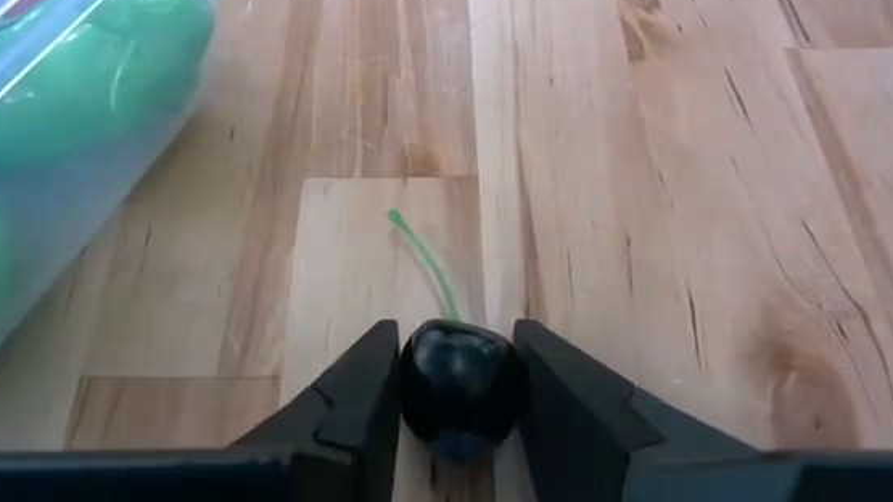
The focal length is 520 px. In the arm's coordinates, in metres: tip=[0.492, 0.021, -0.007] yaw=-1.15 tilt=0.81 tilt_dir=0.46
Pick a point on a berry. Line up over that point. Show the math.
Berry: pixel (460, 385)
Going straight down, the gripper lands at: (465, 348)
Error right in the image ≈ -0.002 m
Error up in the image ≈ -0.011 m
Image right, in the arm's axes = (cos(yaw), sin(yaw)) = (cos(-1.15), sin(-1.15)) = (0.408, -0.913)
Image up, in the arm's axes = (-sin(yaw), cos(yaw)) = (0.913, 0.408)
Move = error right × image right + error up × image up = -0.002 × (0.408, -0.913) + (-0.011) × (0.913, 0.408) = (-0.011, -0.003) m
New position = tip + move = (0.492, 0.021) + (-0.011, -0.003) = (0.481, 0.018) m
Length of the move = √((-0.011)² + (-0.003)²) = 0.011 m
Lined up to begin with (within 0.02 m)? 0.011 < 0.02, so yes
